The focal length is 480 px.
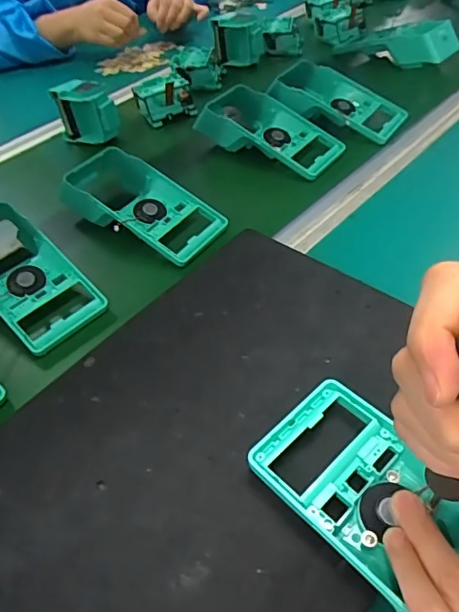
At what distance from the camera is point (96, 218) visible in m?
0.520

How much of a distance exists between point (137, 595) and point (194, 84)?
2.298 feet

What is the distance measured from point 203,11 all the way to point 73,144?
41.6 centimetres

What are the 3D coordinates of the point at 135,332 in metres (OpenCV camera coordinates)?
(-0.074, 0.021, 0.379)

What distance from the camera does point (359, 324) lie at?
37.1 cm

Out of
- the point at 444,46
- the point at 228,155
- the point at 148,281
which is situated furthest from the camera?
the point at 444,46

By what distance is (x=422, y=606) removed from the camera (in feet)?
0.696

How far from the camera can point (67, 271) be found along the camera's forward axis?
0.458 m

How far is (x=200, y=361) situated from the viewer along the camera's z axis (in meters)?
0.360

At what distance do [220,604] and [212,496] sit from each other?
0.057 meters

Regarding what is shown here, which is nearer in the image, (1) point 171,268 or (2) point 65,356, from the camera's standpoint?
(2) point 65,356

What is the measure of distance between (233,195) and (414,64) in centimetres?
37.6

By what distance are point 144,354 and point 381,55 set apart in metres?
0.668

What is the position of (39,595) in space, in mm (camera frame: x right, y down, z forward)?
(-102, 155, 258)

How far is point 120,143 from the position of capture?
0.670 meters

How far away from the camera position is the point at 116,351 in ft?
1.210

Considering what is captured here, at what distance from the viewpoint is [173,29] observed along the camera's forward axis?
874 millimetres

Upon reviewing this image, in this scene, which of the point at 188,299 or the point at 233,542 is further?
the point at 188,299

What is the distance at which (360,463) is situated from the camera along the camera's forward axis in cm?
28.3

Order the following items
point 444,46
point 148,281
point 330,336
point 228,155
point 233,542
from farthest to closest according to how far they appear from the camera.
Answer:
1. point 444,46
2. point 228,155
3. point 148,281
4. point 330,336
5. point 233,542

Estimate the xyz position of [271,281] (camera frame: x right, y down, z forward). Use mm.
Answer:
(35, -21, 403)

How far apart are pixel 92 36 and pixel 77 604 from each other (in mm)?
835

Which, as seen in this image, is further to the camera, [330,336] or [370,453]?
[330,336]
